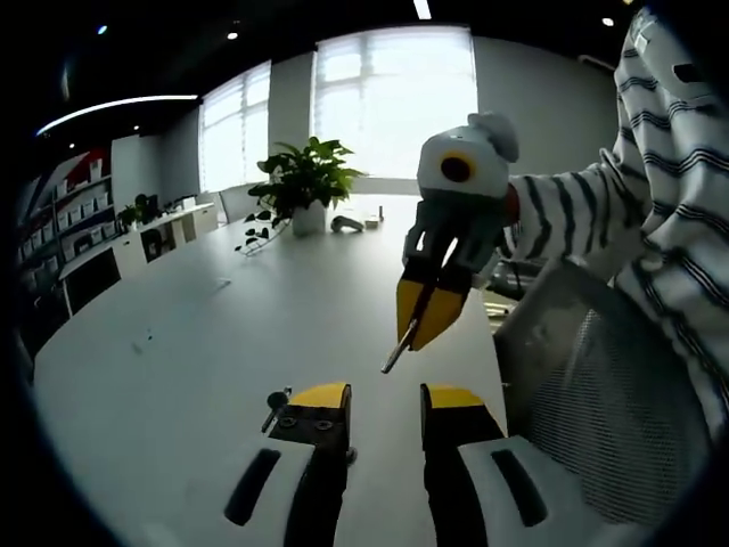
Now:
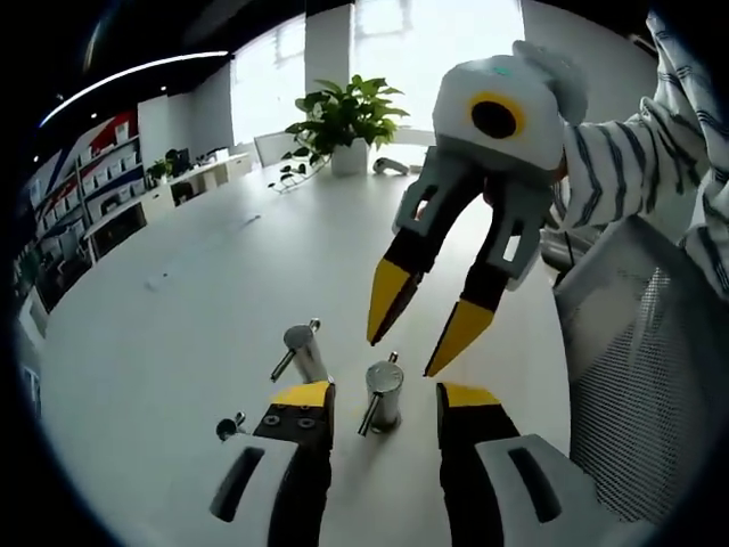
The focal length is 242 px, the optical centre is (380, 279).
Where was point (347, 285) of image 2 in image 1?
[311, 350]
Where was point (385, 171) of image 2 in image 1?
[342, 229]
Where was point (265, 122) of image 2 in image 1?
[230, 172]
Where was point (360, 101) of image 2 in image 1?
[317, 161]
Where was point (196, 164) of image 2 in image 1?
[164, 212]
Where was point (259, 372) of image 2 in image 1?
[247, 427]
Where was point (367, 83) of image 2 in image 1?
[323, 145]
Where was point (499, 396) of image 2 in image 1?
hidden
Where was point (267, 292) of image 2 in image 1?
[244, 358]
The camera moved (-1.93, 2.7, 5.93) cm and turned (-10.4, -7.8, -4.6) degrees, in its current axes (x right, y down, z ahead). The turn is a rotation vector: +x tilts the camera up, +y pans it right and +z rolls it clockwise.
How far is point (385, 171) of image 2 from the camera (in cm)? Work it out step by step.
Same point in image 1: (342, 229)
Lens distortion: too large to triangulate
Depth ≈ 80.3 cm
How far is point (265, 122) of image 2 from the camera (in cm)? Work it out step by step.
Same point in image 1: (230, 172)
Lens distortion: too large to triangulate
Depth ≈ 262.7 cm
